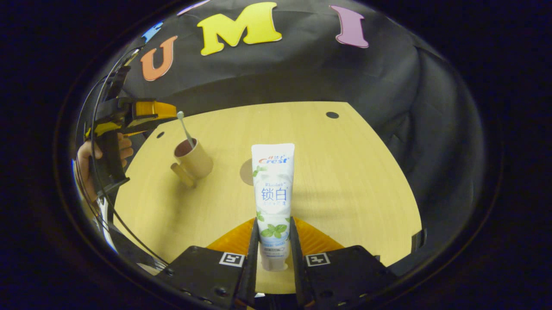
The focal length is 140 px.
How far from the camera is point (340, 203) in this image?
0.272 meters

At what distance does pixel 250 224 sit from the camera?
12.5cm

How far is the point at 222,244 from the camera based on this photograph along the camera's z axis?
0.269ft

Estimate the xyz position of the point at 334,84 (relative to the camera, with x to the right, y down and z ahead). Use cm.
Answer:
(26.3, -38.4, 50.2)

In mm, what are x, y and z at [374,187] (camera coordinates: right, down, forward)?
(249, 81, 286)

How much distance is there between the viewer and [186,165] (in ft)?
0.984

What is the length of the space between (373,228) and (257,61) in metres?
0.736

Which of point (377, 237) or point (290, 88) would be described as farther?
point (290, 88)

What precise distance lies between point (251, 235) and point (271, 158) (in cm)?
7.9

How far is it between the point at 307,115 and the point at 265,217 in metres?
0.494

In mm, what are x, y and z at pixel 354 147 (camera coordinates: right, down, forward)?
(241, -39, 383)

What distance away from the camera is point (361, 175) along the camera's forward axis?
0.313 meters

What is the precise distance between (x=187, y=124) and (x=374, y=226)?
0.839 metres

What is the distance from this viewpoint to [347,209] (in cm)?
25.8

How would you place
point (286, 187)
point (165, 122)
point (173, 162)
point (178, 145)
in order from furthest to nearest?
point (165, 122), point (173, 162), point (178, 145), point (286, 187)

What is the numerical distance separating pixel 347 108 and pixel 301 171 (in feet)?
1.467

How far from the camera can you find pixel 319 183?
12.39 inches

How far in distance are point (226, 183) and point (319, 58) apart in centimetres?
62.3

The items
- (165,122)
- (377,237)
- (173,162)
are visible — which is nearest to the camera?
(377,237)

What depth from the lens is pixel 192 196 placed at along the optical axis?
1.019ft

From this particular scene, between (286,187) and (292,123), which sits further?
(292,123)

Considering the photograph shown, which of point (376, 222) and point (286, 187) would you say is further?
point (376, 222)

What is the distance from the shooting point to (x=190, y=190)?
322 millimetres
